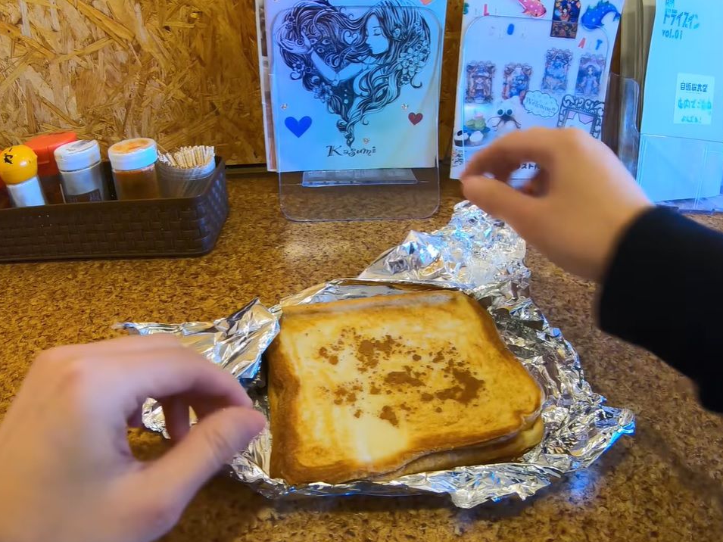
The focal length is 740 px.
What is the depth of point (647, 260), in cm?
29.5
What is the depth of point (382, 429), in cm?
37.8
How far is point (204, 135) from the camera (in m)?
0.646
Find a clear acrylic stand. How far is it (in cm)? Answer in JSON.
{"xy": [709, 160], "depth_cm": 60.2}
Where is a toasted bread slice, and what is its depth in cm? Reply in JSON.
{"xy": [390, 385], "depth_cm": 40.5}
